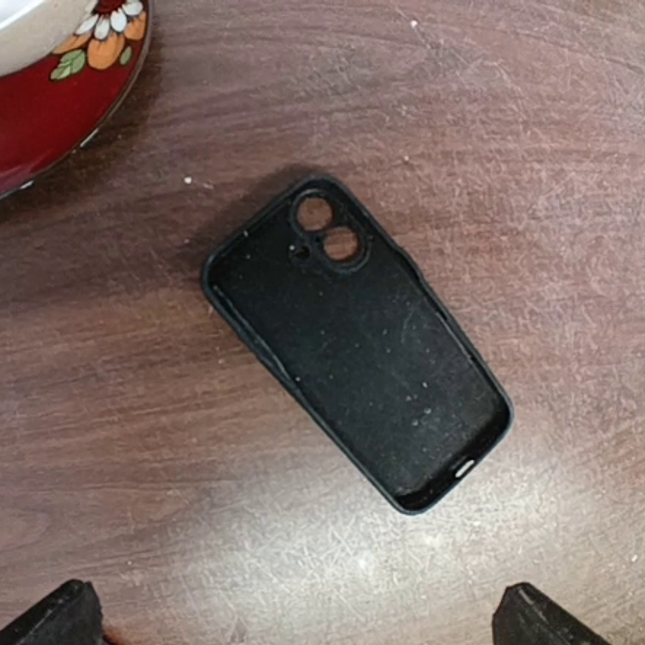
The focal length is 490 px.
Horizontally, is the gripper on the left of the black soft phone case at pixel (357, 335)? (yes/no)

Yes.

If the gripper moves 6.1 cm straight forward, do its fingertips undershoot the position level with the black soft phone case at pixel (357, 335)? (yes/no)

Yes.

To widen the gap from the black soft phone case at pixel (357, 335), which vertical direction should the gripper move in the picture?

Down.

